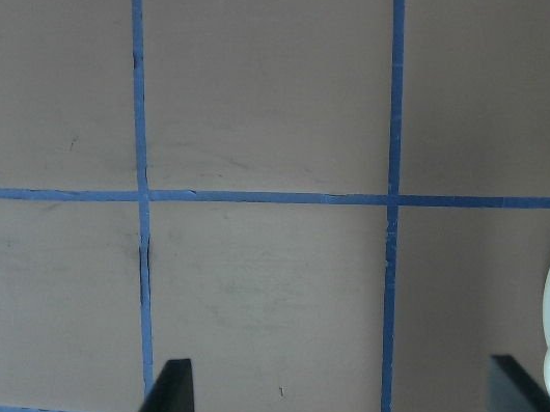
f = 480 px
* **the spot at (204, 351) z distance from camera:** 48cm
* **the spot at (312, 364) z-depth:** 47cm
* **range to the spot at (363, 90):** 42cm
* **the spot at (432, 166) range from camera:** 42cm
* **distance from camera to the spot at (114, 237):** 48cm
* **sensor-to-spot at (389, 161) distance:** 43cm
